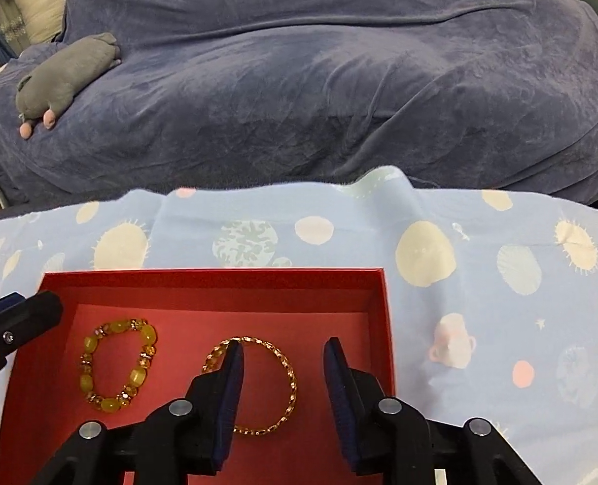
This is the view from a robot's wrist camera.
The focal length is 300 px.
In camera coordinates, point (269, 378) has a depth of 17cm.
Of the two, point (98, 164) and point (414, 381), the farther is point (98, 164).
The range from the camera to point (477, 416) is 13cm.
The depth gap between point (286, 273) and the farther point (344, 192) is 10cm.
